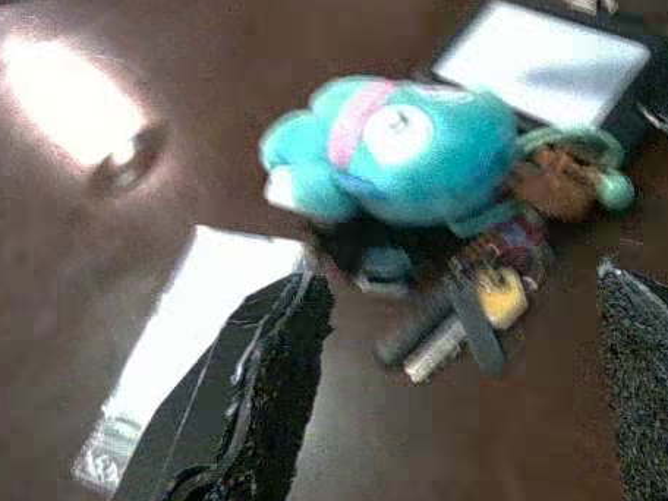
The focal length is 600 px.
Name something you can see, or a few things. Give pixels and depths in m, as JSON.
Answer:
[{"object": "teal plush charm", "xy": [407, 150], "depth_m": 0.213}]

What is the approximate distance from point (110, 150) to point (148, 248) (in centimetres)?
8.5

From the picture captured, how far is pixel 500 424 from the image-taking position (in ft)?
0.635

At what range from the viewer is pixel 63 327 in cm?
29.9

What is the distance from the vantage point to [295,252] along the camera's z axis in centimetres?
26.4

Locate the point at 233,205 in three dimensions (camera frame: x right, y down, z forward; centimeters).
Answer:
(-4.8, -2.2, 29.5)

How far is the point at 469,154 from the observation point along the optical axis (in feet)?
0.698

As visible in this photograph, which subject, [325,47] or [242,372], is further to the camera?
[325,47]

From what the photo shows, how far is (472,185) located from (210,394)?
0.161 metres

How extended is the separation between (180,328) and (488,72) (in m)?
0.182

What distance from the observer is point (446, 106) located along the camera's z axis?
0.716 ft

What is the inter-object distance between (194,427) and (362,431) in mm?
150

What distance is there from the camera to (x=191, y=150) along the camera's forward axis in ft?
1.087

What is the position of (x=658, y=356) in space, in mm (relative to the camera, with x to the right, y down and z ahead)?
(47, 15, 83)

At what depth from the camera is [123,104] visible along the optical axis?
372 millimetres

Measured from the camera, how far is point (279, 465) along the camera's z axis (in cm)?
8.4

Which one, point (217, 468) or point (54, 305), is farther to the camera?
point (54, 305)
